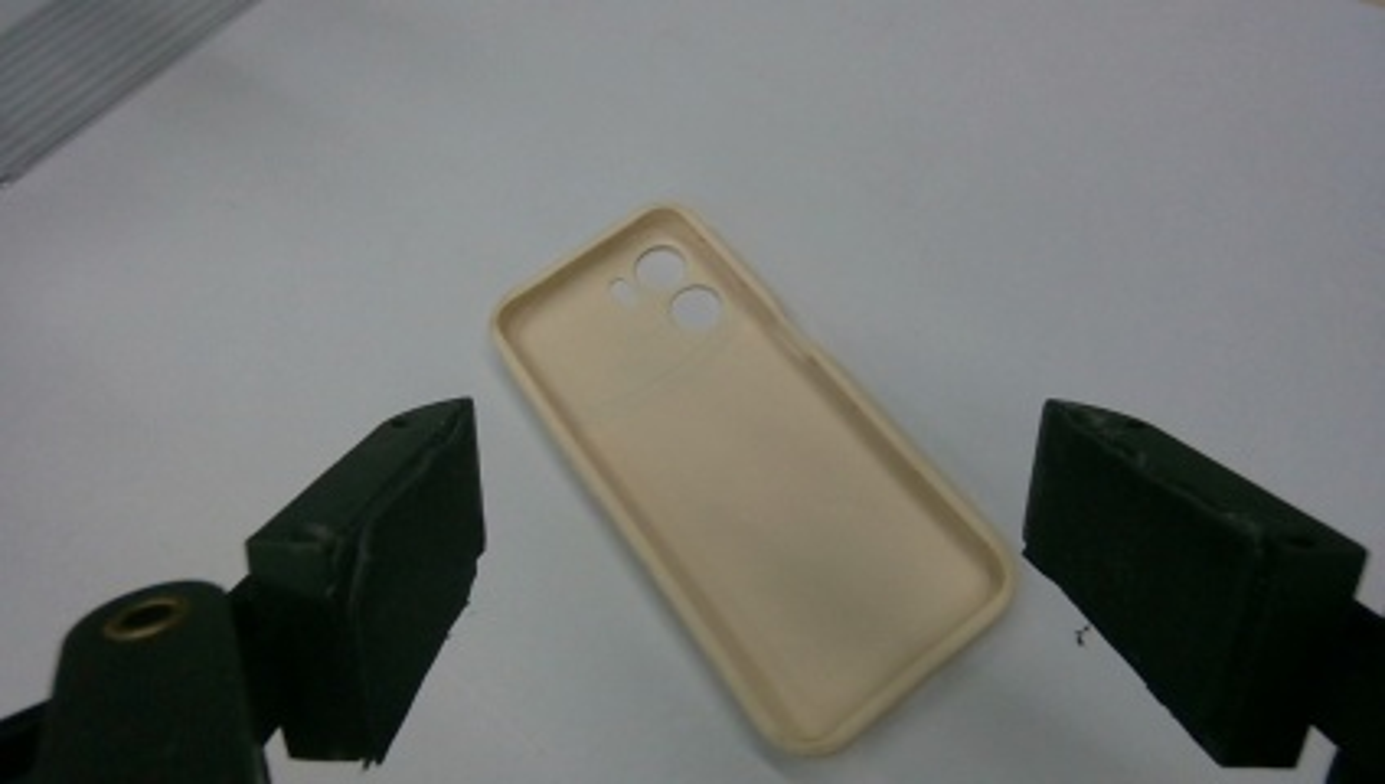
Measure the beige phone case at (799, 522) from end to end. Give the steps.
Real span ~ 16.9 cm
Edge pixels: (602, 239), (912, 684)
Apparent span = sqrt((912 - 602)**2 + (684 - 239)**2) = 542 px
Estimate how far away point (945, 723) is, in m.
0.180
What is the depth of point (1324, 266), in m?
0.223
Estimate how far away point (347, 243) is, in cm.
26.7
